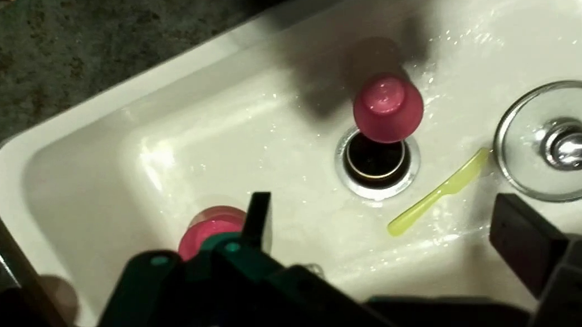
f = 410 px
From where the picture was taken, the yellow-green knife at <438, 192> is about 54.0 centimeters away.
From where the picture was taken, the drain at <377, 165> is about 54.8 centimeters away.
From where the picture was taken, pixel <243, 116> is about 55.6 centimeters away.
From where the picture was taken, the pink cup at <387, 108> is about 43.0 centimeters away.
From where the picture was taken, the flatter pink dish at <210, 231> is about 58.5 centimeters away.
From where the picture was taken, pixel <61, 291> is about 46.3 centimeters away.
